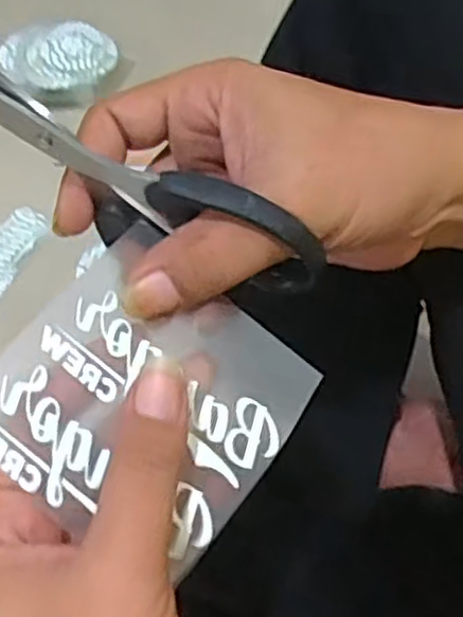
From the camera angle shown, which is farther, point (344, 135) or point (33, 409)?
point (344, 135)

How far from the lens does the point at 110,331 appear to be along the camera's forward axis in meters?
0.248

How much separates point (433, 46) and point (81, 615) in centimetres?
37.1

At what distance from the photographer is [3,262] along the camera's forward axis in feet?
2.131

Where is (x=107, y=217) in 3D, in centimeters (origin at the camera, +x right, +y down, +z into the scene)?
(-4.6, -3.3, 26.6)

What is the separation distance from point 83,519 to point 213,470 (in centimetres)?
4.5

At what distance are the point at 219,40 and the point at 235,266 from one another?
0.690 metres

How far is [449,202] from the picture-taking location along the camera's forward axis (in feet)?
0.922

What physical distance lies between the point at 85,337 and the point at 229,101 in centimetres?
10.1

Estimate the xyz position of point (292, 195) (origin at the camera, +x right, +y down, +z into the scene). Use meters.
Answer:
(0.020, -0.038, 0.252)

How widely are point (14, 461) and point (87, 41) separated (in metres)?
0.602

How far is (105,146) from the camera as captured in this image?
273 mm

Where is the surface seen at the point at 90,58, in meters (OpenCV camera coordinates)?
(-0.142, -0.250, 0.724)

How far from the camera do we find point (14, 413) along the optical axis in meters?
0.230

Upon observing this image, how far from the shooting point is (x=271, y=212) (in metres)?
0.243

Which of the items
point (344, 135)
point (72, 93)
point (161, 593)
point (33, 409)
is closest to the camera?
point (161, 593)

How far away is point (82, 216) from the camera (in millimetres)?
262

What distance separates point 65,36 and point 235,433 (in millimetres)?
608

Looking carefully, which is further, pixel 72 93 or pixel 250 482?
pixel 72 93

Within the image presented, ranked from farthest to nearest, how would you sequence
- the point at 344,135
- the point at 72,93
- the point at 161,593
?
the point at 72,93, the point at 344,135, the point at 161,593

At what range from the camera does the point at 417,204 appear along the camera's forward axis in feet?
0.887

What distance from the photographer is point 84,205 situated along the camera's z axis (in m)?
0.262

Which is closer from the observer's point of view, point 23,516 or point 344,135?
point 23,516
